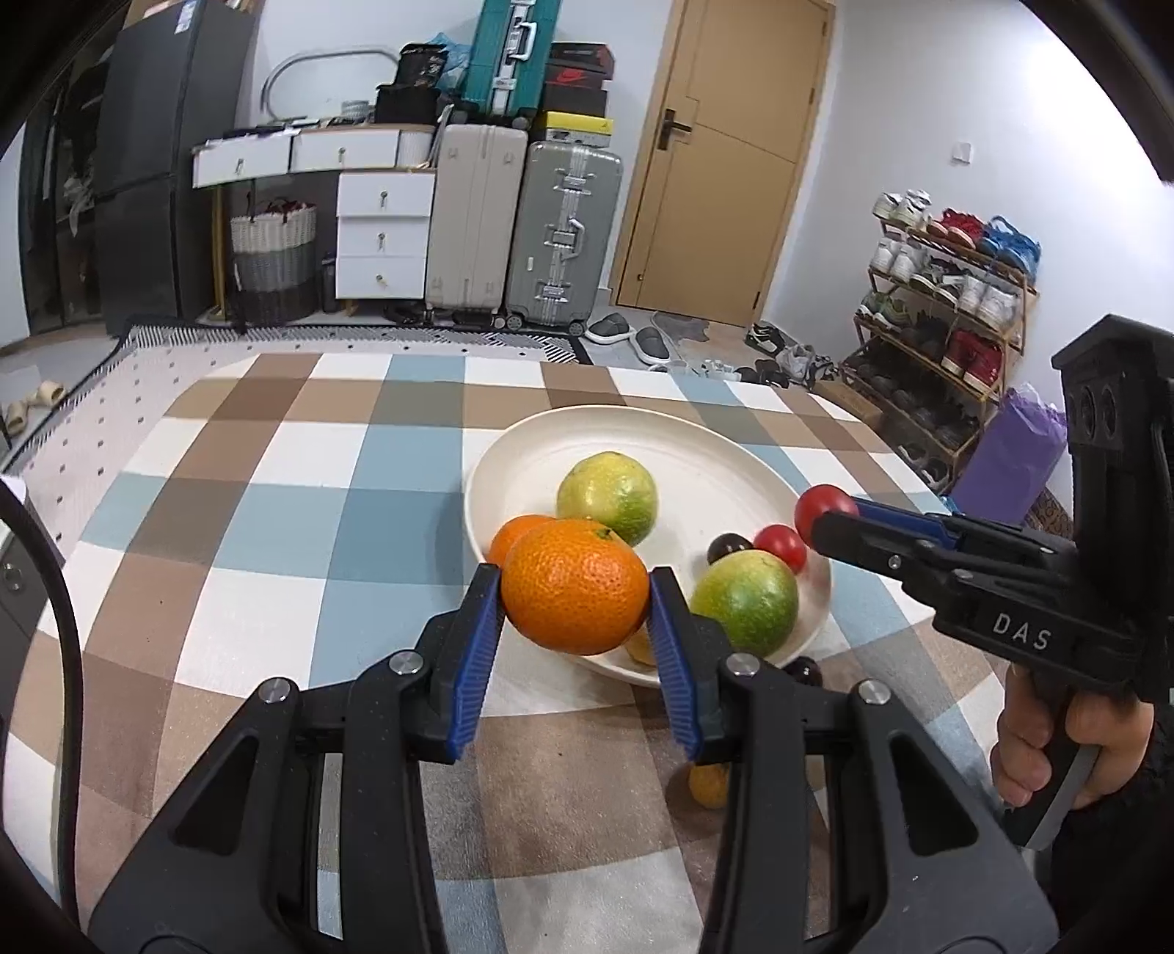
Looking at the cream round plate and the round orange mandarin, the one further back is the cream round plate.
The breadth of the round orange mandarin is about 3.8 centimetres.
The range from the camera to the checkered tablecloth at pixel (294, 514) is 20.3 centimetres.
